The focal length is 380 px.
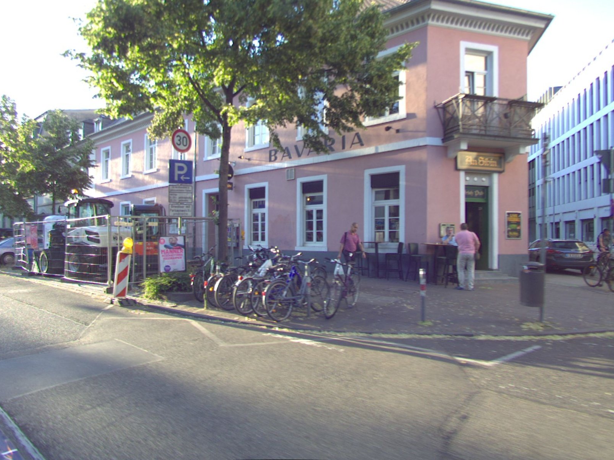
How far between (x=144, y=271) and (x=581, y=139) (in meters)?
40.1

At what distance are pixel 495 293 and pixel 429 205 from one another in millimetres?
3045

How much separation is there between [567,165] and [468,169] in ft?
113

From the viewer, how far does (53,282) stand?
12127 mm

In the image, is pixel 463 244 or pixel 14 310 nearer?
pixel 14 310

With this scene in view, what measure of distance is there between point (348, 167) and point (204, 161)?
828 centimetres

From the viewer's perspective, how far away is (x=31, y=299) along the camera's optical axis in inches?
350

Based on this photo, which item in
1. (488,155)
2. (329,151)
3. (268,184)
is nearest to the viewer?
(329,151)

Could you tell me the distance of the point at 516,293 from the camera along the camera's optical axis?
10.6 m

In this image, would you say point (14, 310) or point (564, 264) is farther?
point (564, 264)

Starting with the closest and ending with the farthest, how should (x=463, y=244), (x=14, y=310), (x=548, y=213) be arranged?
(x=548, y=213)
(x=14, y=310)
(x=463, y=244)

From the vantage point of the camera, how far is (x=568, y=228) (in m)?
40.6

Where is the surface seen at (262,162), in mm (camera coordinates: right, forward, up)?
(-1924, 16312, 2818)

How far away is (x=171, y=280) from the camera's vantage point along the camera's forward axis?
886cm

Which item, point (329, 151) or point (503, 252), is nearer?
point (329, 151)

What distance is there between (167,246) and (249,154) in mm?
8412

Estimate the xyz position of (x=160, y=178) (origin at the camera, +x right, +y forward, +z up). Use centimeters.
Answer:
(-835, 2126, 286)

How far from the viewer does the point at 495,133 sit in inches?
471

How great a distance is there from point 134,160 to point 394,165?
17308 millimetres

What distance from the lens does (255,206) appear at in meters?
17.2

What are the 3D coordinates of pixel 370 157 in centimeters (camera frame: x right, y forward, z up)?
(214, 1315, 239)

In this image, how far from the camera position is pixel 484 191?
1298 centimetres

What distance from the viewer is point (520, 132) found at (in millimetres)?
12225
